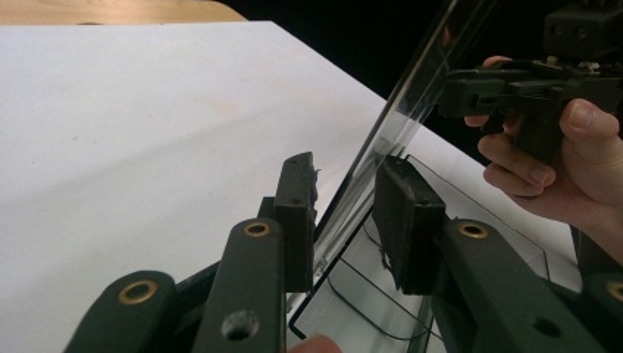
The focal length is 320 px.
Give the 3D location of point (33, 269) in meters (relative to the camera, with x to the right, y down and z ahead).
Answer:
(-0.118, 0.039, 0.134)

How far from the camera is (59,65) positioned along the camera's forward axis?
23.0cm

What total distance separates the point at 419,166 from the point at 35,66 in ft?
1.127

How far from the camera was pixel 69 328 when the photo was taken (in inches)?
4.91

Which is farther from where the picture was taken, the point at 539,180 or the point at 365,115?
the point at 365,115

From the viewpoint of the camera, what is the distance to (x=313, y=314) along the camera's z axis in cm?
17.2

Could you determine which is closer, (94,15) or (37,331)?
(37,331)

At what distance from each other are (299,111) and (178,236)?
19.4cm

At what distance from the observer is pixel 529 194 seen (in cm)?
27.3

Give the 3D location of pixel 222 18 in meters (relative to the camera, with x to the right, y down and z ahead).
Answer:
(-0.130, -0.230, 0.462)

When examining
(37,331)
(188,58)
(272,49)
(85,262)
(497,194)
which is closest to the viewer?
(37,331)

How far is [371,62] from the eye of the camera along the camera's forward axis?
26.87 inches

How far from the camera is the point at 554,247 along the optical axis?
0.344 meters

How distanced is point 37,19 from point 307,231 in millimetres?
351

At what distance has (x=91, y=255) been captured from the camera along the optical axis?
14.7 cm

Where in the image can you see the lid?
(412, 96)

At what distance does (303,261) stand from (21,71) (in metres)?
0.248

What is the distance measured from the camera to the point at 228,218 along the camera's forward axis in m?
0.195
